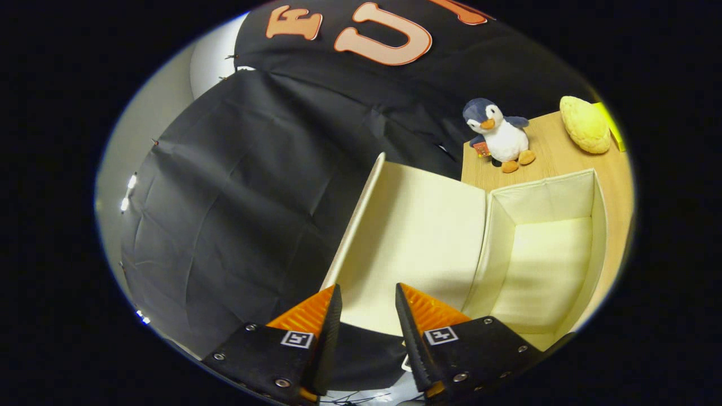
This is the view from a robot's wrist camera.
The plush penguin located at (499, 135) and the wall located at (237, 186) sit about thirty-three inches from each other.
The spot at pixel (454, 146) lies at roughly thirty-one inches from the camera.
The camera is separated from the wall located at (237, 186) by twenty-two inches.
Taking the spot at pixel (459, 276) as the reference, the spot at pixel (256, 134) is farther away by sixteen inches.
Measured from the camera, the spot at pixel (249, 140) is twenty-three inches away.
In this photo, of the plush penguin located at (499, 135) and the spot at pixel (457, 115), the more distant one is the spot at pixel (457, 115).
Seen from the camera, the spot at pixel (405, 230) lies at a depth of eight inches.
